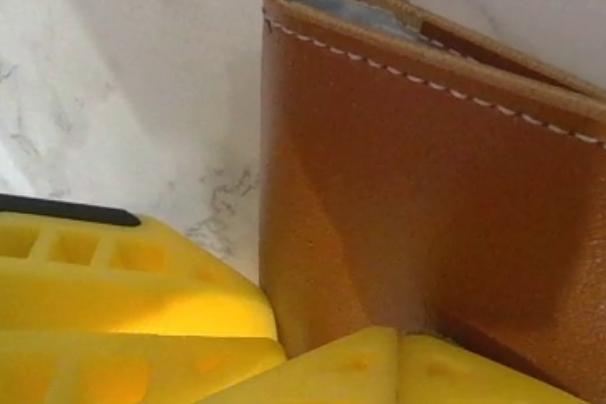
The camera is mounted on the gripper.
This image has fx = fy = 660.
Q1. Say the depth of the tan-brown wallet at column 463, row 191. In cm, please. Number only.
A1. 8.0

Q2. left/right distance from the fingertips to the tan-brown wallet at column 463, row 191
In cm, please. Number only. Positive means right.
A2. +0.8

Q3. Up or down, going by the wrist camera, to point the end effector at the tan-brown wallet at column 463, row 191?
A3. up

